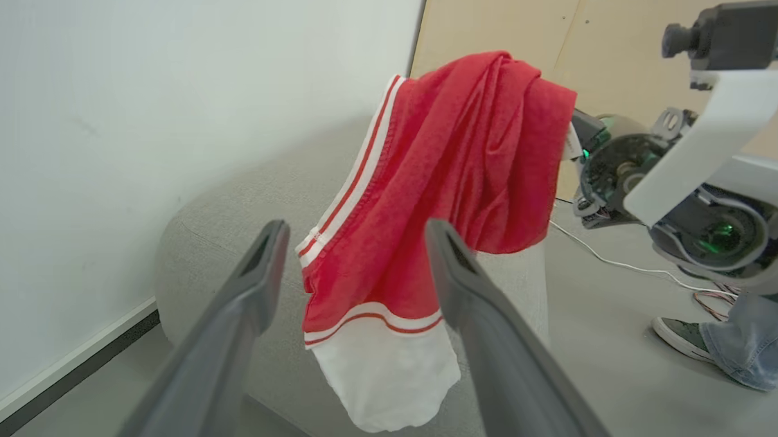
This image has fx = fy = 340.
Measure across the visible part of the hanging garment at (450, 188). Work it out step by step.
Real size ≈ 27.6 cm
Edges: (336, 393), (522, 61)
Apparent size = √((522 − 336)² + (393 − 61)²) = 381 px
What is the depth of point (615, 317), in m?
0.916
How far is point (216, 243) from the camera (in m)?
0.466
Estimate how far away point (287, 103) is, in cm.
87.4
